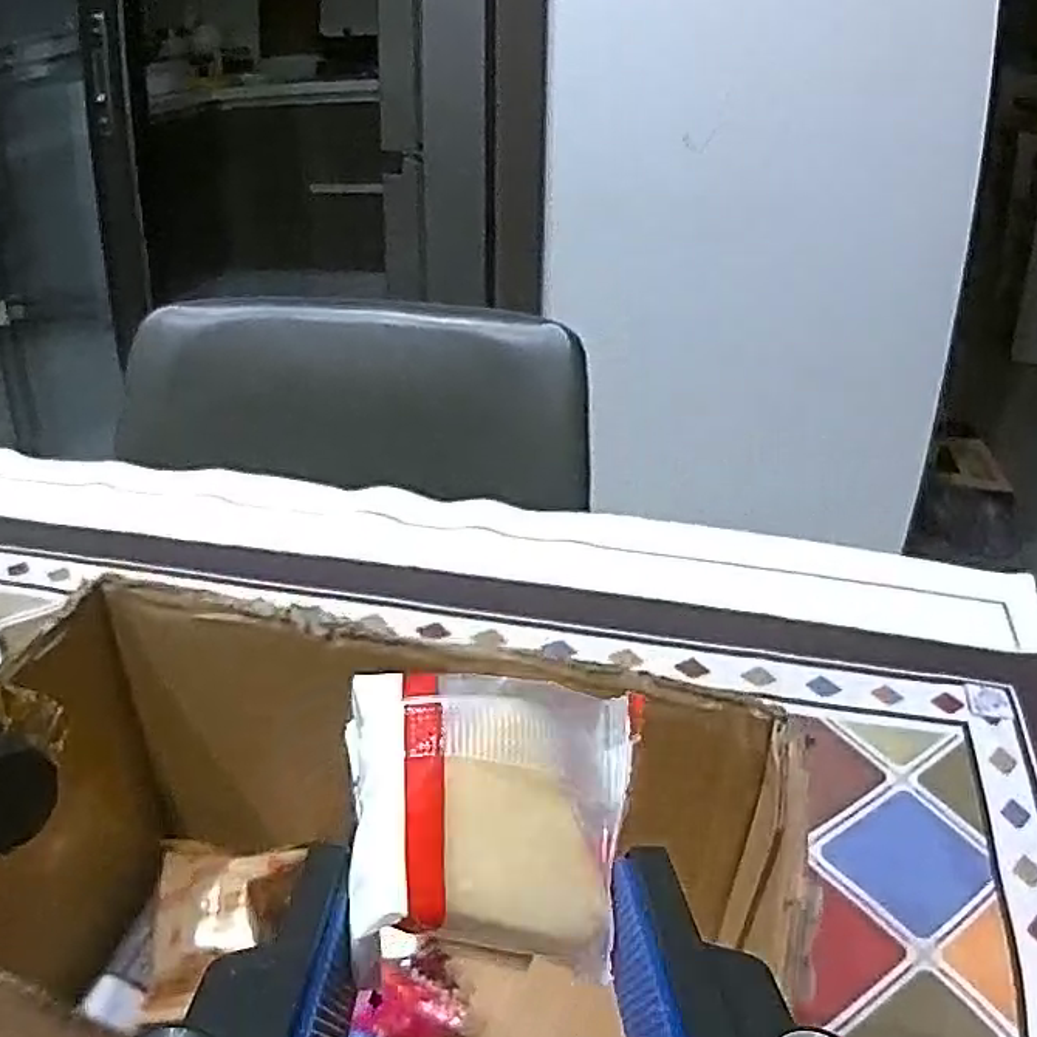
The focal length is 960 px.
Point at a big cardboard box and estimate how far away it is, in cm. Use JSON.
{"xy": [209, 712], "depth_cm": 32.6}
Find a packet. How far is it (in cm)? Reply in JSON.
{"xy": [485, 782], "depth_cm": 11.7}
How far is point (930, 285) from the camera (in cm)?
117.1
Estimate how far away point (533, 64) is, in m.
1.126
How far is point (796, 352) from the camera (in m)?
1.280
